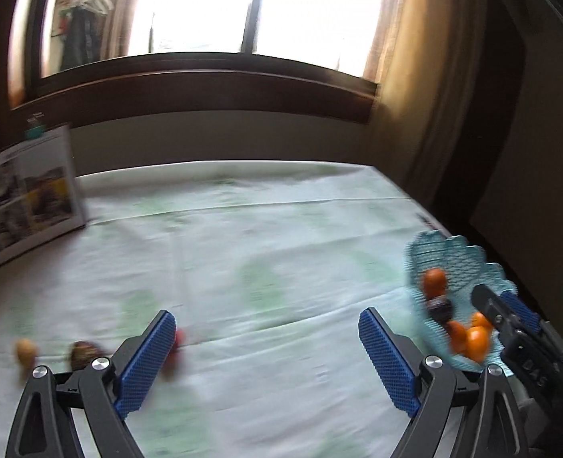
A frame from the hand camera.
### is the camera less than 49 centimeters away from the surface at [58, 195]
yes

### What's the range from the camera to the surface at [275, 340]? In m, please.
0.196 meters

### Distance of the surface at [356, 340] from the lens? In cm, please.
20.6 centimeters

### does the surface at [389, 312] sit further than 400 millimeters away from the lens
no

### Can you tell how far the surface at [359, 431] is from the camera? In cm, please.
13.6 centimeters

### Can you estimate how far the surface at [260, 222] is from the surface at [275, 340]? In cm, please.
16.4 centimeters

